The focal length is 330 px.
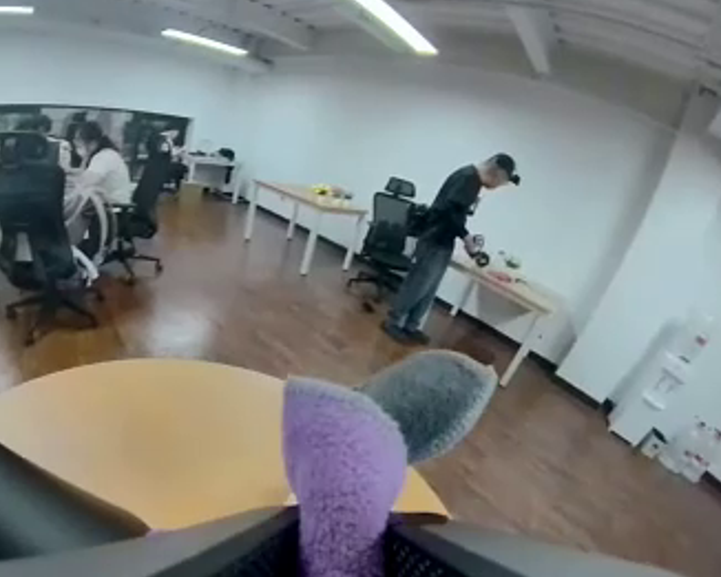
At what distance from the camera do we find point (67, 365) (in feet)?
4.539

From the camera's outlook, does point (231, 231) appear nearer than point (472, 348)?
No

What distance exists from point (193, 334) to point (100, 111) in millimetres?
4391

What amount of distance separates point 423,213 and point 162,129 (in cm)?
464.7

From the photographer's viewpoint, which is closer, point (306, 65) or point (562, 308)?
point (562, 308)

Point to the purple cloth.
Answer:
(346, 518)

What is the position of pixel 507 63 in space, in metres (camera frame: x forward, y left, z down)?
(2.932, -1.448, -2.262)

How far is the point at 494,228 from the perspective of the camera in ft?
10.838

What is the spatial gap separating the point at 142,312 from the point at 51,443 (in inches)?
75.86

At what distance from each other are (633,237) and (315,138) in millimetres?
3918

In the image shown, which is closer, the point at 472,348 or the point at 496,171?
the point at 496,171

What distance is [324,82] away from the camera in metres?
4.270

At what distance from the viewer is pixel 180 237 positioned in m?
3.458

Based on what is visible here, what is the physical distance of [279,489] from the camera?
1.502 ft

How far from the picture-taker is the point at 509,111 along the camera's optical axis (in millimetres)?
3024

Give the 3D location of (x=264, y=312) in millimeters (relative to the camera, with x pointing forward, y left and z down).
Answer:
(2542, 754, 181)

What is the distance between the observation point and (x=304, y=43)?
13.919ft

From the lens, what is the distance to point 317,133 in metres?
4.461
